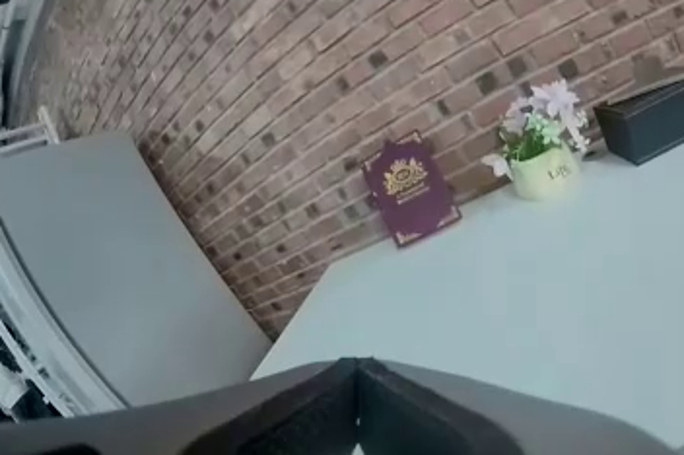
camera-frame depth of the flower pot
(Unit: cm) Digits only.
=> 46.8
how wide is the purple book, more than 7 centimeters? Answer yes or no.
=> yes
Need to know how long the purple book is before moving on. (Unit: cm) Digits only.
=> 21.7
